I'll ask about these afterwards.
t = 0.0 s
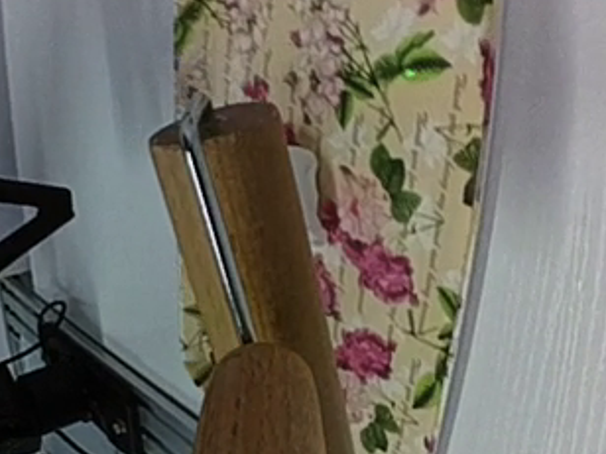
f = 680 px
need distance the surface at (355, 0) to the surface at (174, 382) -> ~13.4 inches
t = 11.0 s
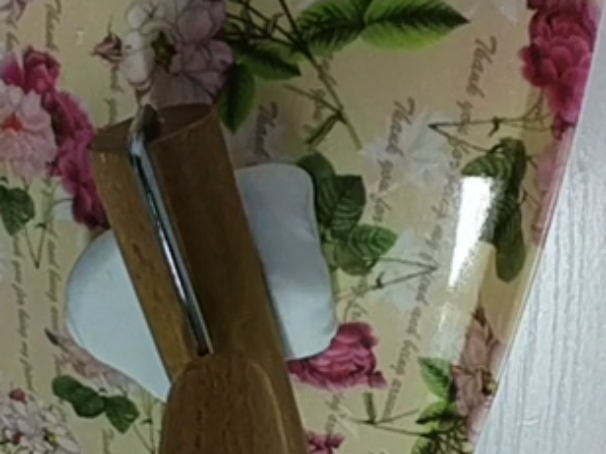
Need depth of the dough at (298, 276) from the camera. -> It's 6.1 inches away.
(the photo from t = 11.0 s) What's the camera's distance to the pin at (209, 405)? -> It's 4.6 inches away.
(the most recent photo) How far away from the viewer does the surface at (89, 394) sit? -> Estimated at 9.1 inches.
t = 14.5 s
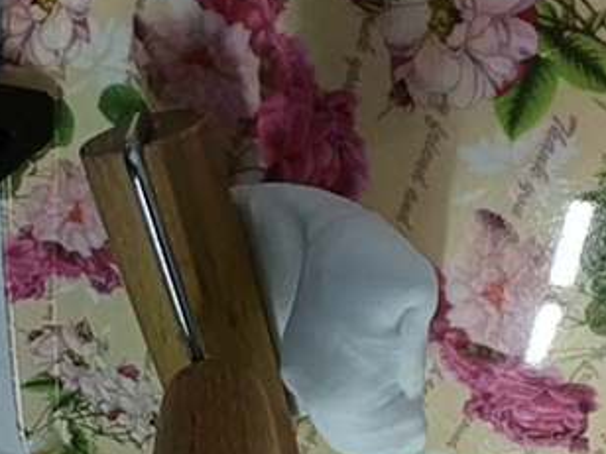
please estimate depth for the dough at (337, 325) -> 5.5 inches or so.
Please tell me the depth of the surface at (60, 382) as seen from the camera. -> 9.4 inches from the camera.
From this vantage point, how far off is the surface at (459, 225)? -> The depth is 5.7 inches.
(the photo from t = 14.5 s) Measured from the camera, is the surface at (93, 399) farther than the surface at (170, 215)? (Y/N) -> Y.
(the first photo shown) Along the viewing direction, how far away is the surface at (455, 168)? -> Depth: 11.0 inches.
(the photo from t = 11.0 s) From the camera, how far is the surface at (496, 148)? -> The surface at (496, 148) sits about 6.4 inches away.
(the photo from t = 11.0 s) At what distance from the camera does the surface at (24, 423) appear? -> Approximately 9.9 inches.
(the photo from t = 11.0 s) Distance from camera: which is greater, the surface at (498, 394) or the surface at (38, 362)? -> The surface at (38, 362) is further.
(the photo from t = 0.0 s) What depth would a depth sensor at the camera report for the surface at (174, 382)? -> Close to 20.5 inches.
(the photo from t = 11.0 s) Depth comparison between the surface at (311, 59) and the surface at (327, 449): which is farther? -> The surface at (327, 449) is further.
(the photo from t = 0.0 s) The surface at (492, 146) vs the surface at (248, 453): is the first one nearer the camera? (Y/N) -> N.
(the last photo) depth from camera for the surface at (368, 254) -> Close to 5.4 inches.
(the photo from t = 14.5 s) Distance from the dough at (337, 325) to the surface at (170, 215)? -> Around 1.6 inches, point to point.
